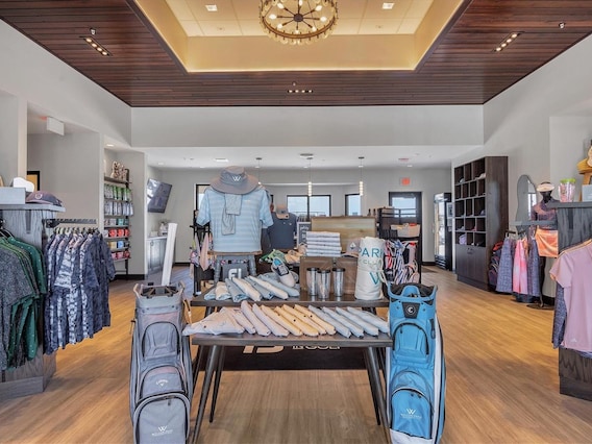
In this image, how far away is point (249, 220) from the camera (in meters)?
3.32

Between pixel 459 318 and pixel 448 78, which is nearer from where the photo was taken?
pixel 459 318

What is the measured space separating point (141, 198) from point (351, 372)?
6796 millimetres

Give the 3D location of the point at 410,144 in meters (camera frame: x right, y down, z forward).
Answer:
(2.33, -1.58, 7.70)

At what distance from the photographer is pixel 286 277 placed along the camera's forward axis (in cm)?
255

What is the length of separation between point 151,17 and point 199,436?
4538mm

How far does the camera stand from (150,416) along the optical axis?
1965 mm

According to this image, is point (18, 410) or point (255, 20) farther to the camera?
point (255, 20)

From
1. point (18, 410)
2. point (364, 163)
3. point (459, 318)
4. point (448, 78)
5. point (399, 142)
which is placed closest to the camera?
point (18, 410)

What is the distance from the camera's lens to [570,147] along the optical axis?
571cm

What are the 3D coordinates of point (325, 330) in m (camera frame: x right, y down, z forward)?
(0.16, 0.58, 2.02)

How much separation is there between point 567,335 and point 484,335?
1753 mm

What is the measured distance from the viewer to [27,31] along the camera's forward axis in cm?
468

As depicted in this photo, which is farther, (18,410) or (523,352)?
(523,352)

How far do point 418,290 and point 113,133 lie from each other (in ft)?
22.1

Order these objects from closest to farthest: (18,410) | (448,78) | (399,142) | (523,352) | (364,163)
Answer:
(18,410) < (523,352) < (448,78) < (399,142) < (364,163)

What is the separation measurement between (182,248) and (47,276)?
30.1ft

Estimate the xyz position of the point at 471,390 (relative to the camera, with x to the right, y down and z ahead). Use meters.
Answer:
(1.35, 1.30, 2.91)

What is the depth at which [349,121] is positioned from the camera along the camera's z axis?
7.70m

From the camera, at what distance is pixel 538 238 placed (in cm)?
554

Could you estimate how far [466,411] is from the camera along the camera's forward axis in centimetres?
258

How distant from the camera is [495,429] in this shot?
7.67 feet

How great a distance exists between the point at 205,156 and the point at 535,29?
6.75 m
